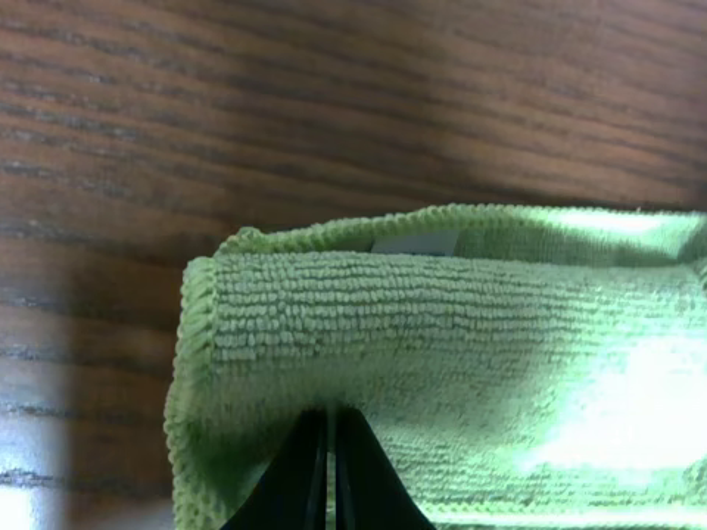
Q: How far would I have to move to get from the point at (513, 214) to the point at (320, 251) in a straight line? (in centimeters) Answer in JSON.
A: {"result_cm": 4.9}
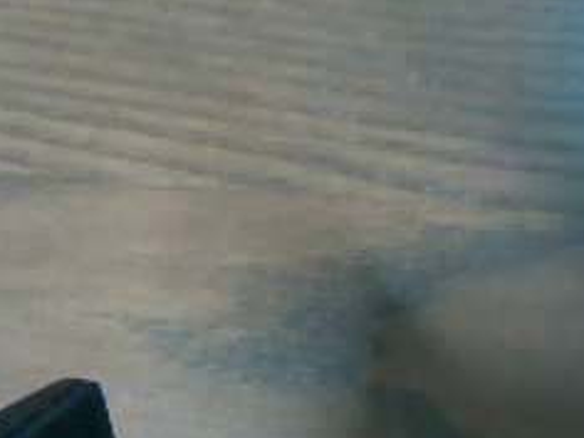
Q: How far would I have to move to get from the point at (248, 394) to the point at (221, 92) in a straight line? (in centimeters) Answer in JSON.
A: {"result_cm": 7.9}
